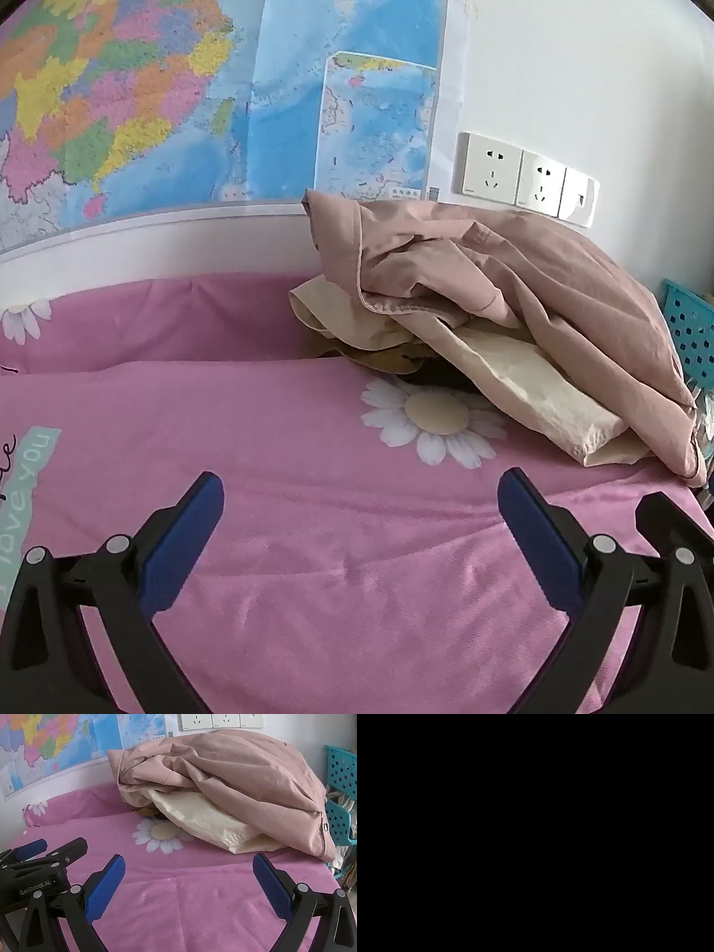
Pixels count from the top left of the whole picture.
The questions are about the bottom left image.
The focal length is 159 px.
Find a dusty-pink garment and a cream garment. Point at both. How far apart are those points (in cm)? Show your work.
Dusty-pink garment: at (239, 773), depth: about 25.9 cm
Cream garment: at (203, 820), depth: about 27.5 cm
Offset across the image: about 10.1 cm
Depth offset = 27.5 - 25.9 = 1.6 cm
Total distance = sqrt(offset across the image^2 + depth offset^2) = sqrt(10.1^2 + 1.6^2) = 10.2 cm
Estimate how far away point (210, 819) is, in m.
0.273
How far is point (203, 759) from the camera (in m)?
0.295
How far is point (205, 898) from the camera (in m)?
0.195
